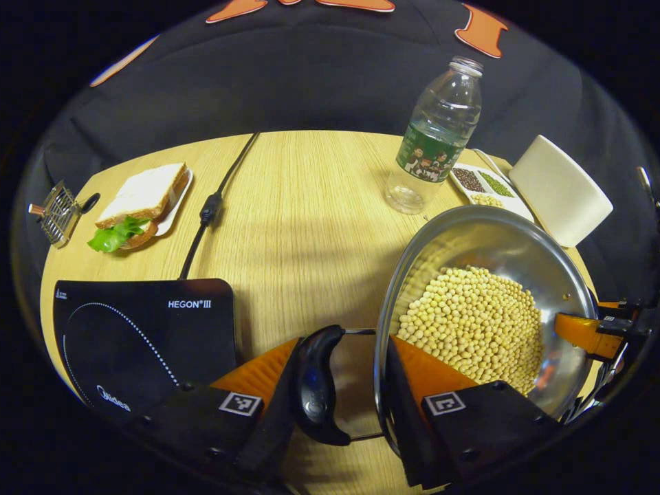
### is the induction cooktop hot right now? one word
Unknown

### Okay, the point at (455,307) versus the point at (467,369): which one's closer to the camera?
the point at (467,369)

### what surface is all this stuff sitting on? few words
light wood-grain tabletop

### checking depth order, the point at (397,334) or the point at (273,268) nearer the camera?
the point at (397,334)

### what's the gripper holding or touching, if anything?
It's gripping the rim of a metal bowl or pot with yellowish beans in it.

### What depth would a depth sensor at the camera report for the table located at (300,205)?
222 millimetres

